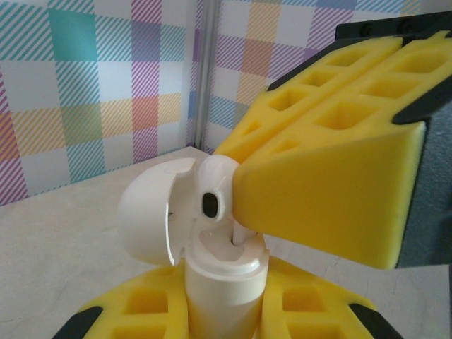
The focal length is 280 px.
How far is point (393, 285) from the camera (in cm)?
46.9
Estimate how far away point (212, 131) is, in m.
0.927
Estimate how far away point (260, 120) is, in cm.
7.4
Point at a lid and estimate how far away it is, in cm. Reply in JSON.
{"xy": [156, 207], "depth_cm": 5.7}
